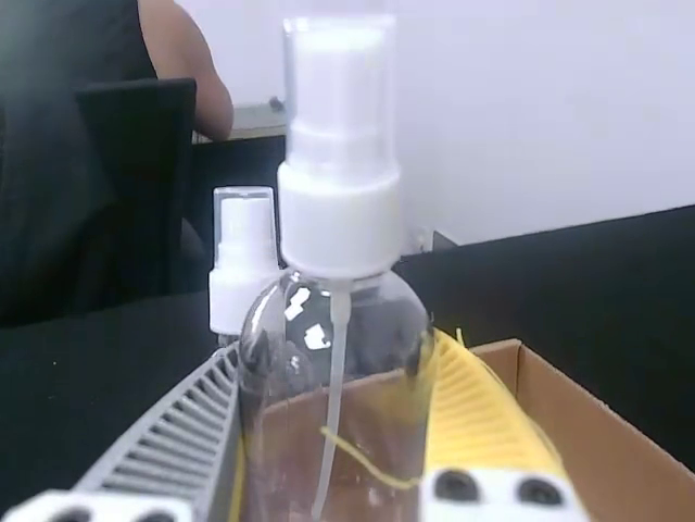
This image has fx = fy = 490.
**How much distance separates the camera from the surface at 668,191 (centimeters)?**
70.6

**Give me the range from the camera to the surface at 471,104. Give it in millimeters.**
1075

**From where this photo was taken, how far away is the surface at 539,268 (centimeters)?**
45.3

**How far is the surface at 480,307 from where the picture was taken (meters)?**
0.394

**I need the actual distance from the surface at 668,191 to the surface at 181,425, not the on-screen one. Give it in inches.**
31.6

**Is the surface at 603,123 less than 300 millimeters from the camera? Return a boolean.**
false

